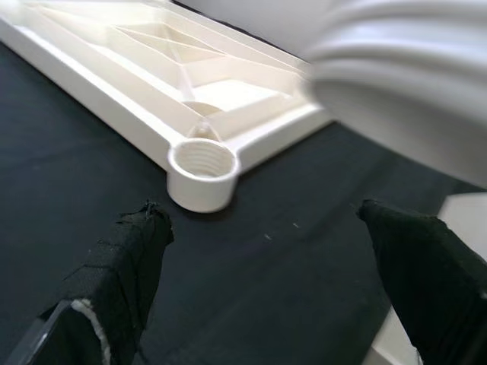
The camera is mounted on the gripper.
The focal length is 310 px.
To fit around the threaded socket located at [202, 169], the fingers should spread 2in.
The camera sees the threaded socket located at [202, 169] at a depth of 10in.
